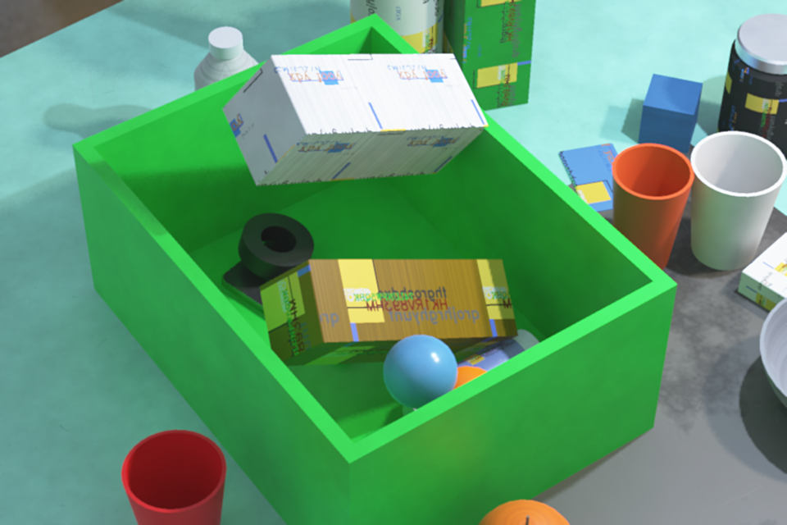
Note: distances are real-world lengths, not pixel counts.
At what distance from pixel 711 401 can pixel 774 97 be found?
1.015 ft

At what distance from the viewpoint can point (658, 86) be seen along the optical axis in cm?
177.8

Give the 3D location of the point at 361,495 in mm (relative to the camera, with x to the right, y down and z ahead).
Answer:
(-22, 165, 1342)

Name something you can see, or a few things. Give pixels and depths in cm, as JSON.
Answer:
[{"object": "box", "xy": [352, 116], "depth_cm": 145.6}, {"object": "cup", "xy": [730, 215], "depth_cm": 161.7}]

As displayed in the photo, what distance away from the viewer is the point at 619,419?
150.6 centimetres

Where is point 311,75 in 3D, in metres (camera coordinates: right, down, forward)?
(-0.063, -0.143, 1.452)

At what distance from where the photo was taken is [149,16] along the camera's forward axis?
1.924m

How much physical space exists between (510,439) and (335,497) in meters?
0.148

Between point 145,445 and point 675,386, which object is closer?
point 145,445

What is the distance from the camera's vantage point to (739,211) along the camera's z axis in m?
1.611

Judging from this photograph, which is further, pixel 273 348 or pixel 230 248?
pixel 230 248

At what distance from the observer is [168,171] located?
1.603 meters

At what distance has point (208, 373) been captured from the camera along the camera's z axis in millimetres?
1485

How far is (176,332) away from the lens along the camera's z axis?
1.510 m

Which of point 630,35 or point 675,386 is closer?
point 675,386

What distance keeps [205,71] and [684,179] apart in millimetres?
436

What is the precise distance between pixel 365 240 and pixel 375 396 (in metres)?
0.183

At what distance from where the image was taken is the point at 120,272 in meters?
1.571
